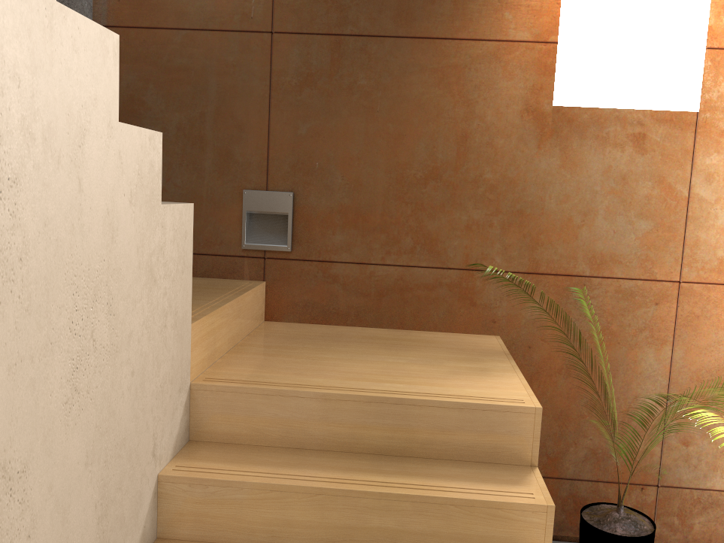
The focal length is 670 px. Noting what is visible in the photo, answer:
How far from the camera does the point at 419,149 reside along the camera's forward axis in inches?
113

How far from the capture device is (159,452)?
1791 millimetres

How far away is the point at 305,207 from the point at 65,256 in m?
1.73

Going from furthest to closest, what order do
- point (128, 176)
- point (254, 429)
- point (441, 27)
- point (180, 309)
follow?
point (441, 27) > point (254, 429) > point (180, 309) > point (128, 176)

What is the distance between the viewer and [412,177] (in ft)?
9.46

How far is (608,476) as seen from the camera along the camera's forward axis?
117 inches

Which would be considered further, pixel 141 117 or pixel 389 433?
pixel 141 117

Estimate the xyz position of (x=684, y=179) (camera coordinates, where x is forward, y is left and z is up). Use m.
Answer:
(2.79, -1.36, 0.39)

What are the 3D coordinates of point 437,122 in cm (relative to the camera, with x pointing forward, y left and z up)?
(285, -32, 64)

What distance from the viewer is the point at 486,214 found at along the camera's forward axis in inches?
113

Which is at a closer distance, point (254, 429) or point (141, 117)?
point (254, 429)

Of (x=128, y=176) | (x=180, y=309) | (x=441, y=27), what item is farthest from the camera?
(x=441, y=27)

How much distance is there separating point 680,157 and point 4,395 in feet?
8.69

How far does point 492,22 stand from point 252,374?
5.78ft

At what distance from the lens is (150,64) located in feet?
9.57

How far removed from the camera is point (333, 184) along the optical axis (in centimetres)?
291

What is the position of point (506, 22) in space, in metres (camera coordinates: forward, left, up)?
(2.78, -0.60, 1.04)

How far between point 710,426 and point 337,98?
216cm

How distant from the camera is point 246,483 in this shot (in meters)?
1.77

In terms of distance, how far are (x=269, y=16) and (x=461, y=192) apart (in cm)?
112

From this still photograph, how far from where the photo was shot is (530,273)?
2.89 metres

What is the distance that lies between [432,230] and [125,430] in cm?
168

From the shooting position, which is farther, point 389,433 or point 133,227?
point 389,433
